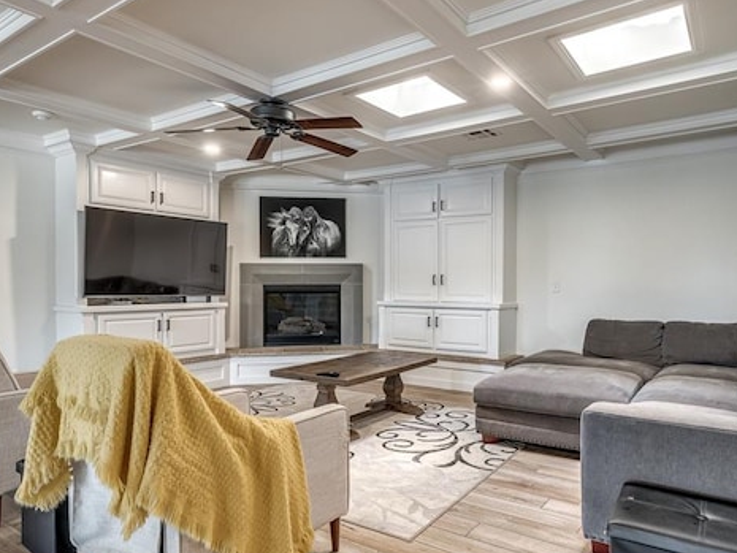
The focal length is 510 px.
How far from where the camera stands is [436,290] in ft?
19.0

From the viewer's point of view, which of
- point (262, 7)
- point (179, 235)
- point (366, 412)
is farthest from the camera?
point (179, 235)

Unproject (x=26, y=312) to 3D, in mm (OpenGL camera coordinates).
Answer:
(-3035, -331, -4700)

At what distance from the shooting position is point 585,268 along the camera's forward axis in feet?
17.0

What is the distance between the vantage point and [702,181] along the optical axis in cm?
460

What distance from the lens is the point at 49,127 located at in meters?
4.47

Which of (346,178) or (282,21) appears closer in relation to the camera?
(282,21)

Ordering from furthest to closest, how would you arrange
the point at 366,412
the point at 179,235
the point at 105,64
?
the point at 179,235 → the point at 366,412 → the point at 105,64

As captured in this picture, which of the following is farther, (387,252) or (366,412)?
(387,252)

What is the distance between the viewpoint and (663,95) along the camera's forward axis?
3.49 meters

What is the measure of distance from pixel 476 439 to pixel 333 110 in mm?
2643

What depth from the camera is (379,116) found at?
410 cm

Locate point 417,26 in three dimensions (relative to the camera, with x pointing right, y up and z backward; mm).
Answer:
(237, 1179, -2472)

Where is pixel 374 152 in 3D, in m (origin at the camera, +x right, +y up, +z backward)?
(0.07, 1.22, -5.14)

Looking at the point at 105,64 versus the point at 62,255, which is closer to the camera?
the point at 105,64

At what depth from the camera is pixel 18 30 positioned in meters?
2.65

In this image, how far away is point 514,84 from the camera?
3.19 meters

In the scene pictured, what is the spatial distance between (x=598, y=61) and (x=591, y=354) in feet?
8.70

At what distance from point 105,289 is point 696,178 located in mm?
5474

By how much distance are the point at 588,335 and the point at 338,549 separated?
11.3 ft

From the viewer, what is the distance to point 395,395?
4.61 meters

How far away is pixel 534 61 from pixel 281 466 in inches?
103

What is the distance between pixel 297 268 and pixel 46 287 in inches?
102
